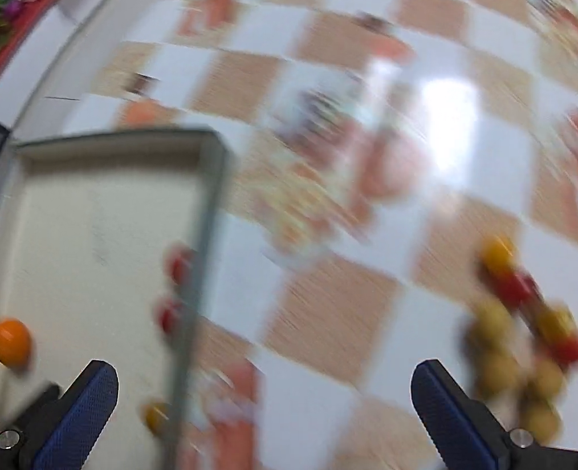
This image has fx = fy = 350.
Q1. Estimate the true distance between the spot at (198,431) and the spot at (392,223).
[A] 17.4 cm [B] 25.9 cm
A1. A

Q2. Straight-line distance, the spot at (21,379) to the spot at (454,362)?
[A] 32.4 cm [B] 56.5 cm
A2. A

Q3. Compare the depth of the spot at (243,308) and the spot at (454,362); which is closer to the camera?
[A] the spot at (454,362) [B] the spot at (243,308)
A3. A

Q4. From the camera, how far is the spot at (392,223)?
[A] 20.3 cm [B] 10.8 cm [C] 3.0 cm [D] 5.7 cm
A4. A

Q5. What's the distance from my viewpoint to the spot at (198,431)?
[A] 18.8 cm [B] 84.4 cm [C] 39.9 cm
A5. A

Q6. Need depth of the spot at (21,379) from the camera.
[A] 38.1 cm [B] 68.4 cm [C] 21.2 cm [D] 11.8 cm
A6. C

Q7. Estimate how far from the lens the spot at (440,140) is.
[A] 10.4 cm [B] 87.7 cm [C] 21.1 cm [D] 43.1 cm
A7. C

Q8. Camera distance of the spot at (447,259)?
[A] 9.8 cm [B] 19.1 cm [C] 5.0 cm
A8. B

